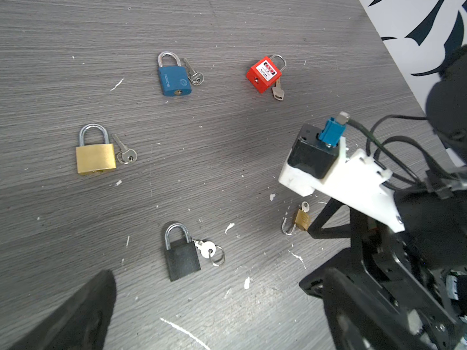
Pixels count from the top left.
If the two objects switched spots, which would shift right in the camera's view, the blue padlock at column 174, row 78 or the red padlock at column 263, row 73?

the blue padlock

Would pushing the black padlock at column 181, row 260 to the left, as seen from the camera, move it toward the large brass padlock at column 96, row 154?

yes

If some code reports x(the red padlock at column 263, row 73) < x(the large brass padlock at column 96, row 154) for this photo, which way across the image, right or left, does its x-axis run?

left

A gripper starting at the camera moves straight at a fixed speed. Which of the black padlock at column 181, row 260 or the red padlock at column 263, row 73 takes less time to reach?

the black padlock

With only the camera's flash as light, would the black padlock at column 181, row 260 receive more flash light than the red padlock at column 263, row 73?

yes

